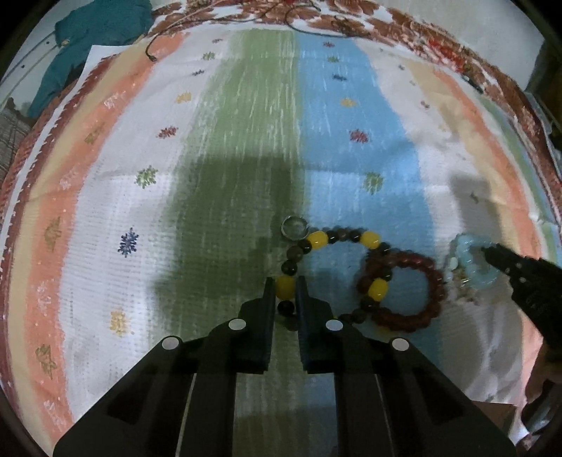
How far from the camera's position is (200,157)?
0.165 metres

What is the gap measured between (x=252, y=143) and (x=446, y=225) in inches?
7.57

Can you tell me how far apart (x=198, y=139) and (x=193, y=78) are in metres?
0.129

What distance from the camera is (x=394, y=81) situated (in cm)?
24.7

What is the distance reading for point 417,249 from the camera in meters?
0.151

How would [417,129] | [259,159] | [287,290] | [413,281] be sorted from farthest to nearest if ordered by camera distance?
[417,129] > [259,159] > [413,281] > [287,290]

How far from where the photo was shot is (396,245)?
0.496 feet

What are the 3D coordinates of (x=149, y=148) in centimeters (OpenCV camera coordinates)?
(-12.9, -7.9, 16.5)

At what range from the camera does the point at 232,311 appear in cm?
12.5

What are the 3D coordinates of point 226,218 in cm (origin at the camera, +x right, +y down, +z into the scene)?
(-4.1, -0.9, 14.7)

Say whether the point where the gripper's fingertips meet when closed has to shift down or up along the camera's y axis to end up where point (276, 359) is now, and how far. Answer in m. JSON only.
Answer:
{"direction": "down", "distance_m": 0.043}

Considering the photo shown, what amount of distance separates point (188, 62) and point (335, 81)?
0.728 ft

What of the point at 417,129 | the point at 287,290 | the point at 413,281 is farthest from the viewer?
the point at 417,129

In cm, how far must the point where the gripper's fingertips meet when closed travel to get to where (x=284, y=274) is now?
1.0

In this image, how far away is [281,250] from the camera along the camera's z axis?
0.143 meters

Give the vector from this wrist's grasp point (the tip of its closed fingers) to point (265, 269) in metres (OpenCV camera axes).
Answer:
(-0.012, -0.010, 0.007)

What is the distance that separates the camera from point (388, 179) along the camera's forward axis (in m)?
0.171

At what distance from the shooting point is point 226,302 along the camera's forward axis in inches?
4.97

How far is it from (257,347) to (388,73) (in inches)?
15.73

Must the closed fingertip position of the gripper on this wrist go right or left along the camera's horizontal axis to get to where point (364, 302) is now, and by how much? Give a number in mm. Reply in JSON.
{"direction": "right", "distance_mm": 54}

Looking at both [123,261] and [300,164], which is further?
[300,164]

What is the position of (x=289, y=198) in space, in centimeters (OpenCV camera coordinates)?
(0.3, -2.5, 15.8)

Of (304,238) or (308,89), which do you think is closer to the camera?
(304,238)

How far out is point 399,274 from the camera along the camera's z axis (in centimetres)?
14.5

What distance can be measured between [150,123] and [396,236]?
10.33 inches

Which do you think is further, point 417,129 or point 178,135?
point 417,129

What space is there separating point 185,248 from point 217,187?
2.02 inches
